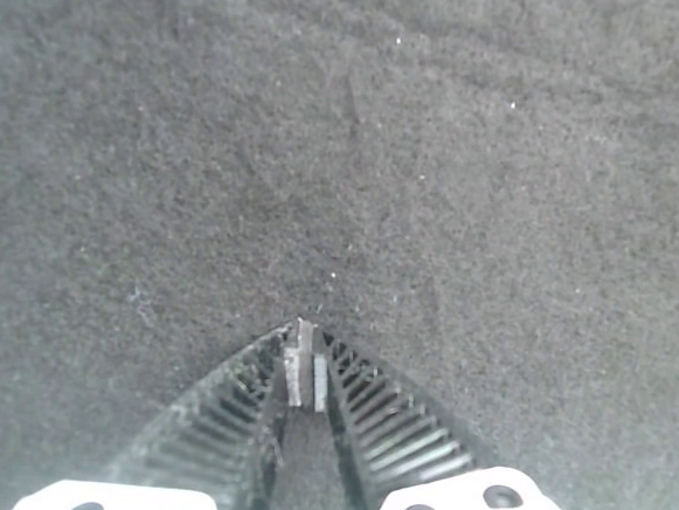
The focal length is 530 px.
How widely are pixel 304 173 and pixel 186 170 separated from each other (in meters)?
0.027

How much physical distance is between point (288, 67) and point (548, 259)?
74 mm

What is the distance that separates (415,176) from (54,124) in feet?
0.278

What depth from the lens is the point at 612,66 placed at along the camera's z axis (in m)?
0.121

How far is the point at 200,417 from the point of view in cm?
9.9

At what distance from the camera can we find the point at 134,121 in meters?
0.122

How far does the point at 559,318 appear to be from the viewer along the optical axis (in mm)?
124

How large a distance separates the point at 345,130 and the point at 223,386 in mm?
62

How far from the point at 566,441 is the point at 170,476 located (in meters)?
0.091

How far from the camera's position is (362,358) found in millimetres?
114

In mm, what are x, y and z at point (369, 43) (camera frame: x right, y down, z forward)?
(7, -48, 121)

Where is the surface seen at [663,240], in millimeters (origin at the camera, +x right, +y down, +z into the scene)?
(74, -3, 123)

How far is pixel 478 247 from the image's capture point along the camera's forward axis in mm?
123

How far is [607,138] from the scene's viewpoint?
0.122 meters

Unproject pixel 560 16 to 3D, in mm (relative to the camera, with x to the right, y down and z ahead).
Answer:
(49, -53, 119)

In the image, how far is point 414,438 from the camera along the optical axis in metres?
0.095

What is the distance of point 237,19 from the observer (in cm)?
12.1

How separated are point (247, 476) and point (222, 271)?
0.050m
